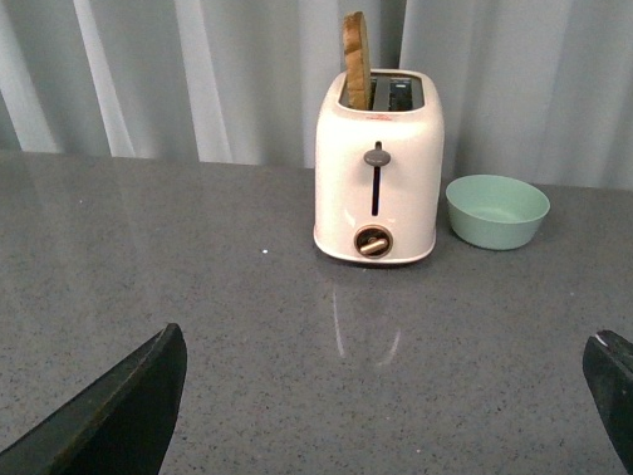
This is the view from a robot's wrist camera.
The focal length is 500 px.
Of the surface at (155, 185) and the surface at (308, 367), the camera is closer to the surface at (308, 367).
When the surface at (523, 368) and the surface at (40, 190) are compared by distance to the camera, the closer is the surface at (523, 368).
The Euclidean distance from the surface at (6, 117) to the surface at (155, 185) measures 12.4 inches.
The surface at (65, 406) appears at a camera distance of 3.0 inches.
